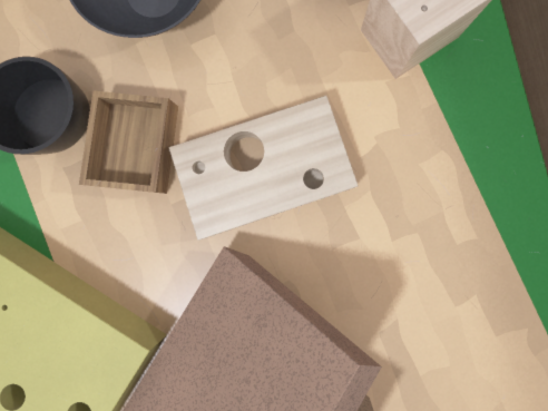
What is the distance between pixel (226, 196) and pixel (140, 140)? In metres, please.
0.088
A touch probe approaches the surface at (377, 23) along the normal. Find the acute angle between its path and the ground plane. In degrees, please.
0
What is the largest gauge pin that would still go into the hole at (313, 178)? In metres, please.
0.015
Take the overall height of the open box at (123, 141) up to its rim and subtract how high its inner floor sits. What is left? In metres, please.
0.020
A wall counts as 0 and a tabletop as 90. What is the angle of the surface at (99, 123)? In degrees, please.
1
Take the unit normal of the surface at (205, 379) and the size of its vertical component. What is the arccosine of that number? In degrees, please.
39
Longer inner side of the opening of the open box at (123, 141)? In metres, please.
0.062
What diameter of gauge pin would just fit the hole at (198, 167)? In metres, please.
0.010
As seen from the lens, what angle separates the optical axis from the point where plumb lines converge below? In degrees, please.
5
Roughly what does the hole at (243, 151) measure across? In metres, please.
0.030
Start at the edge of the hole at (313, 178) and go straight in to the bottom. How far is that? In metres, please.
0.018
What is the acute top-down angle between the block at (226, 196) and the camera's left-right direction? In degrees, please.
18
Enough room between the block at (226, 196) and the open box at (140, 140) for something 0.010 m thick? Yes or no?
no
